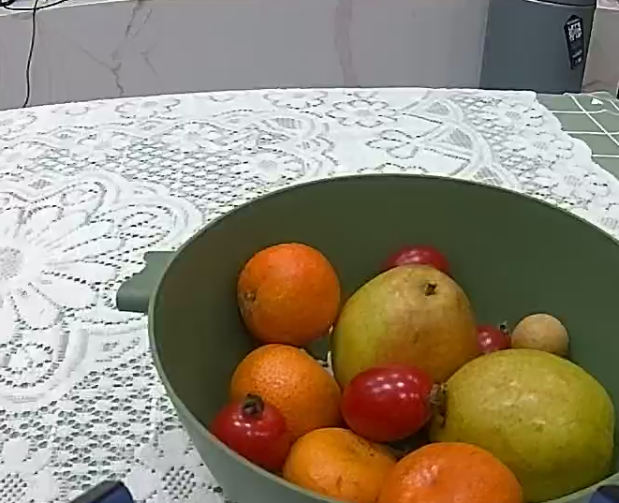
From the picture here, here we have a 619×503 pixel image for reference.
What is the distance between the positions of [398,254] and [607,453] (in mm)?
137

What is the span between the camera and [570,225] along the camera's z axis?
0.979ft

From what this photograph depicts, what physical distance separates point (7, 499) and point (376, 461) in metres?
0.157

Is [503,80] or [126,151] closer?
[126,151]

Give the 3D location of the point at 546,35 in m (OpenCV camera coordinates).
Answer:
(0.514, -0.490, 1.447)

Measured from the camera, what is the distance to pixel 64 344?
350 millimetres

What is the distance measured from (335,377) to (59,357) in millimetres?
151

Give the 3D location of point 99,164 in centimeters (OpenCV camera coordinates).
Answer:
(-16.5, -7.0, 53.6)

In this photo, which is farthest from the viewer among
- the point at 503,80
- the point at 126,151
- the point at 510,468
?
the point at 503,80

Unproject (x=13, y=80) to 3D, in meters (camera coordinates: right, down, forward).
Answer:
(-0.739, -0.438, 1.612)

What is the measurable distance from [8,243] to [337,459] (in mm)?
297

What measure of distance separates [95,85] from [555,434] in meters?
1.624

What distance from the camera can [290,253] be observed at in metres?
0.288

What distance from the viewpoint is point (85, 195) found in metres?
0.489

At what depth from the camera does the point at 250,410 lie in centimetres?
23.9

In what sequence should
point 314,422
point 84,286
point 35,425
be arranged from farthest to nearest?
point 84,286 > point 35,425 > point 314,422

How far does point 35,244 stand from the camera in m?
0.436

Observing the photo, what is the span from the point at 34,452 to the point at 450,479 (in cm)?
18.6

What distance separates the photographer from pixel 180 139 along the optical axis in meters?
0.570

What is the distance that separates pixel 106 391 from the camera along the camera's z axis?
322mm

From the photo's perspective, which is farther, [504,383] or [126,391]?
[126,391]

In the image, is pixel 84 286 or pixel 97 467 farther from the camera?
pixel 84 286

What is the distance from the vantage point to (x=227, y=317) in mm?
292
